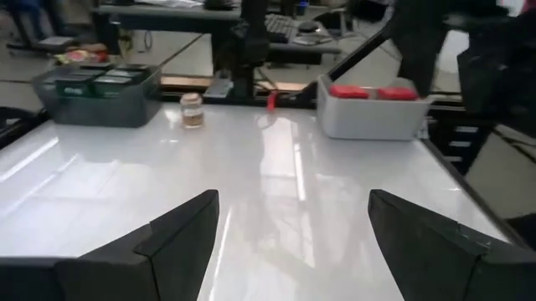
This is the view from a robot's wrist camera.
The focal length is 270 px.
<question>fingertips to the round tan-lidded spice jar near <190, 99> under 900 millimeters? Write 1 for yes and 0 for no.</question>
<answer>1</answer>
